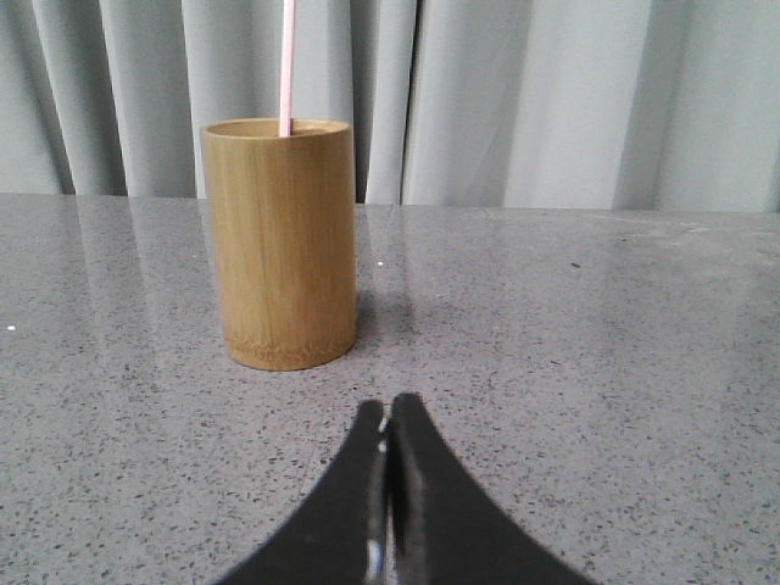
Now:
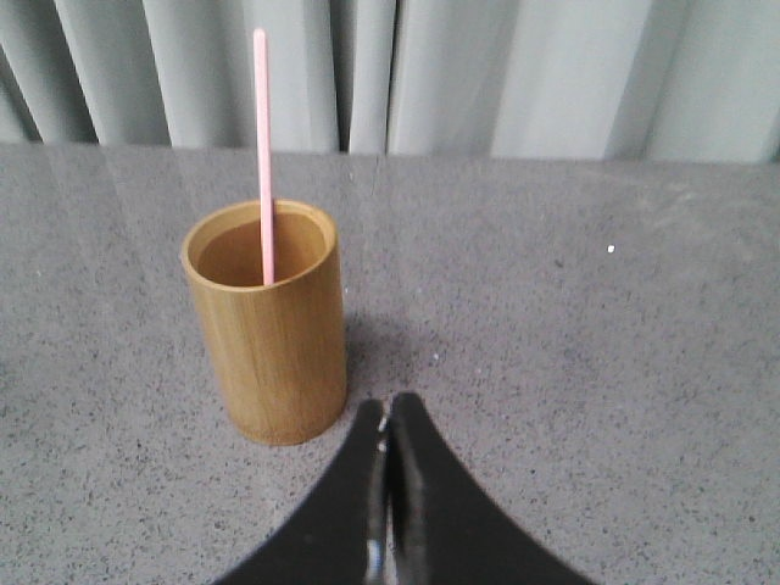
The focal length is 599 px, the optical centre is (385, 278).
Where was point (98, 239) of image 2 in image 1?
[114, 245]
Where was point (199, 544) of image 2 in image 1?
[180, 436]
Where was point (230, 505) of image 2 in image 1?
[220, 410]
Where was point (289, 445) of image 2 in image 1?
[290, 370]
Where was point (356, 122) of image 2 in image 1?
[372, 173]
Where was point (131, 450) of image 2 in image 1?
[117, 371]
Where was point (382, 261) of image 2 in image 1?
[394, 261]
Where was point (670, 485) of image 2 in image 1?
[720, 407]
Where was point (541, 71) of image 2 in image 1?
[545, 129]
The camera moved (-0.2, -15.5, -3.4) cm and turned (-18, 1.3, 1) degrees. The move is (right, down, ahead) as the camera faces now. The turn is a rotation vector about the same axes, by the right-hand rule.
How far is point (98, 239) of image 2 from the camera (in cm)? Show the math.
Match in image 1: (114, 245)
Lens distortion: small
Without the rotation = (114, 245) rotated by (18, -1.3, -1) degrees = (75, 50)
Disparity in y = 50 - 239 = -189 px
Pixels from centre = 50 - 278 = -228 px
Depth = (focal length * move down - pixels from centre * move ahead) / disparity = (599 * (-15.5) - (-228) * (-3.4)) / (-189) = (-9284.5 - 775.2) / (-189) = -10059.7 / (-189) = 53.2 cm
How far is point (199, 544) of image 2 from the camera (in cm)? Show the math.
Match in image 1: (180, 436)
Lens distortion: small
Without the rotation = (180, 436) rotated by (18, -1.3, -1) degrees = (173, 248)
Disparity in y = 248 - 544 = -296 px
Pixels from centre = 248 - 278 = -30 px
Depth = (focal length * move down - pixels from centre * move ahead) / disparity = (599 * (-15.5) - (-30) * (-3.4)) / (-296) = (-9284.5 - 102) / (-296) = -9386.5 / (-296) = 31.7 cm
